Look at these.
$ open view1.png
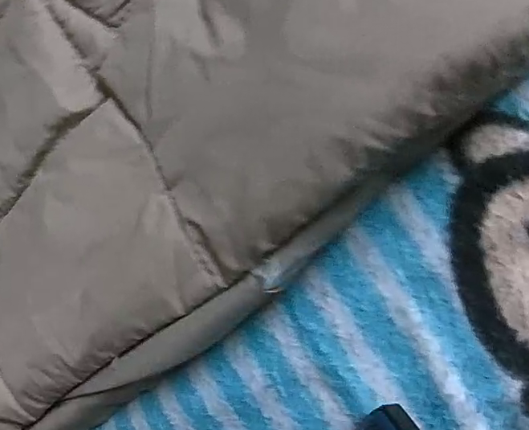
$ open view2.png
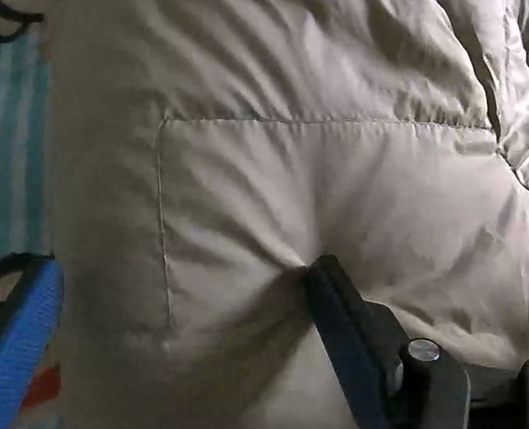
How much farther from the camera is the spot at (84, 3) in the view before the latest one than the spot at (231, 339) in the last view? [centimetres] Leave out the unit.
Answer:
4.1
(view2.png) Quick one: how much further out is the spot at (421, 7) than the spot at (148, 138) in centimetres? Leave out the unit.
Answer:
2.2
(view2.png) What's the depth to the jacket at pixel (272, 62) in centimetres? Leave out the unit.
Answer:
12.1
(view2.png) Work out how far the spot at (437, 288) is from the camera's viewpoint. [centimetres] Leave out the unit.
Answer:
12.7
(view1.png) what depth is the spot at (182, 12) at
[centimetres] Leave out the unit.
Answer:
13.3
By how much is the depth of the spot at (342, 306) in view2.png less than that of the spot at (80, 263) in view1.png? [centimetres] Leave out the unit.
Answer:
3.6
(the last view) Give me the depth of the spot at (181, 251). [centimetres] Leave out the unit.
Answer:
11.1
